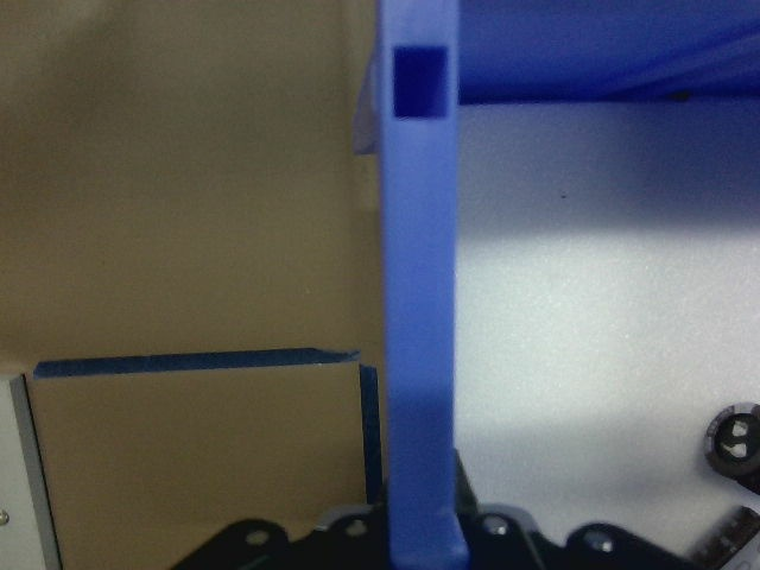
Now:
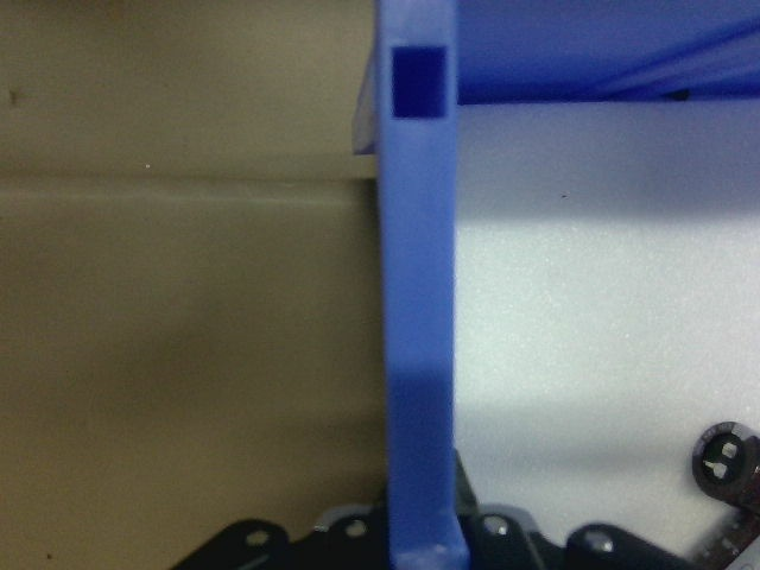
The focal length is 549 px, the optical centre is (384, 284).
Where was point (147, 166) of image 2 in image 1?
out of view
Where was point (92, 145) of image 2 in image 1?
out of view
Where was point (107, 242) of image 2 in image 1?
out of view
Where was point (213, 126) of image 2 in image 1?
out of view
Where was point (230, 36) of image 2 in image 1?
out of view
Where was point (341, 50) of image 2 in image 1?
out of view
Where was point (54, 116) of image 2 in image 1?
out of view
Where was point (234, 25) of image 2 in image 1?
out of view
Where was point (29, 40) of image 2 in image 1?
out of view
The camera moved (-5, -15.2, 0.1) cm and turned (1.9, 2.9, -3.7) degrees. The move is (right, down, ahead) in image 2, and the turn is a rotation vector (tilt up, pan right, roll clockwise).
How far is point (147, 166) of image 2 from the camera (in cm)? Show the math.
In image 1: out of view, so can't triangulate
Depth by eye: about 24.2 cm
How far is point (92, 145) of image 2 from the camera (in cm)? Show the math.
In image 1: out of view, so can't triangulate
Depth by eye: about 23.9 cm
